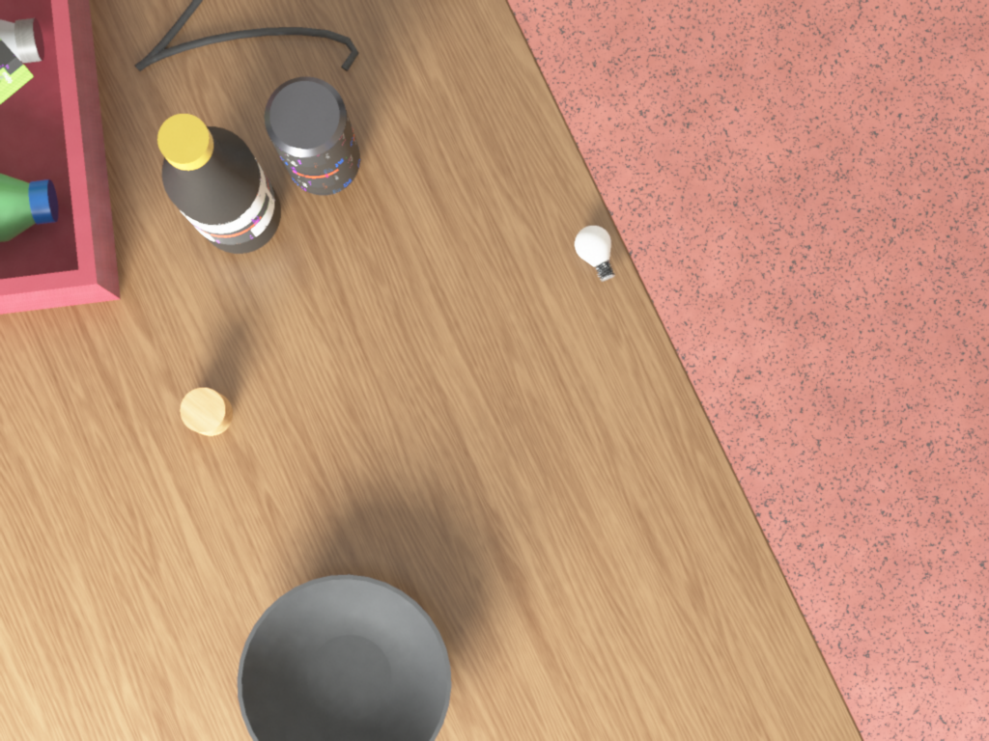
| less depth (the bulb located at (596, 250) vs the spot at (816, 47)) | bulb located at (596, 250) |
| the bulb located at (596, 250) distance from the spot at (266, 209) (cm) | 23 |
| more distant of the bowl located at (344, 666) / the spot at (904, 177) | spot at (904, 177) |
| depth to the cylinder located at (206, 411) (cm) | 119 |
